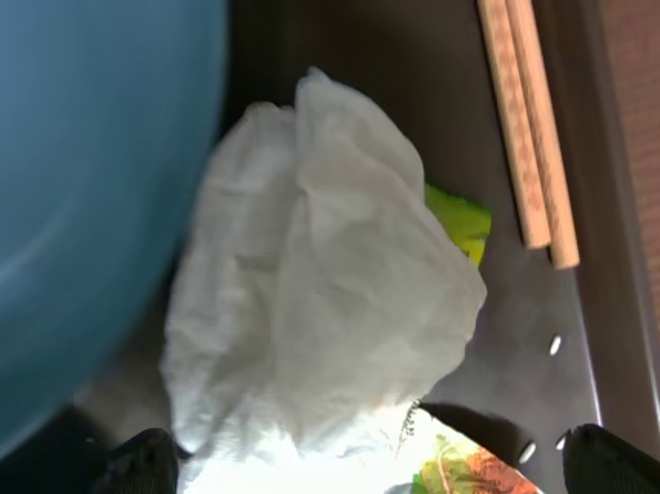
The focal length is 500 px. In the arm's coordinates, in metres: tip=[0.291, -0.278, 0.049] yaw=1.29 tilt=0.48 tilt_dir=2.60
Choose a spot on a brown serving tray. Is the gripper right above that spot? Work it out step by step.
Brown serving tray: pixel (396, 46)
Going straight down, the gripper lands at: (354, 418)
Gap right in the picture ≈ 0.014 m
Gap up in the picture ≈ 0.103 m
Picture right, in the arm's axes = (cos(yaw), sin(yaw)) = (cos(1.29), sin(1.29)) = (0.277, 0.961)
Picture up, in the arm's axes = (-sin(yaw), cos(yaw)) = (-0.961, 0.277)
Move = gap right × picture right + gap up × picture up = 0.014 × (0.277, 0.961) + 0.103 × (-0.961, 0.277) = (-0.095, 0.042) m
Target = tip + move = (0.291, -0.278) + (-0.095, 0.042) = (0.196, -0.236) m
Length of the move = √((-0.095)² + 0.042²) = 0.104 m
Lined up (within 0.02 m)? 0.104 ≥ 0.02, so no
